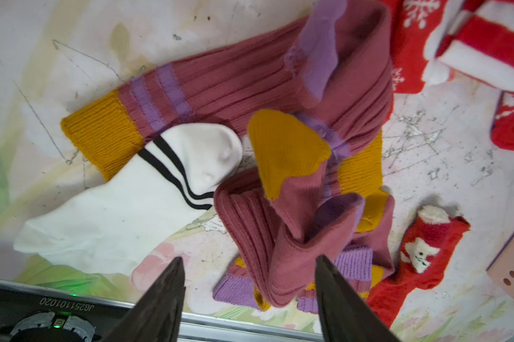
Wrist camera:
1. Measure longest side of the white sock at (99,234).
7.5 inches
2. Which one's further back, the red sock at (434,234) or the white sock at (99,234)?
the red sock
